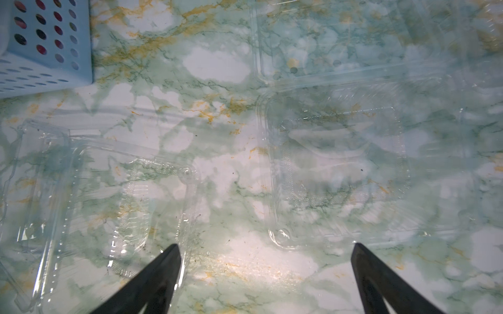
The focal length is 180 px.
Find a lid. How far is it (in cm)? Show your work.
Position in the image: (329, 39)
Endpoints: (253, 43), (447, 43)
Apparent size = 447 - 253 = 194 px
True size: about 22.5 cm
Depth = focal length * true size / apparent size = 180 * 22.5 / 194 = 20.9 cm
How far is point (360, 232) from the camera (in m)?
0.197
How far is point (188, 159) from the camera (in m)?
0.214
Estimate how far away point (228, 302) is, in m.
0.202
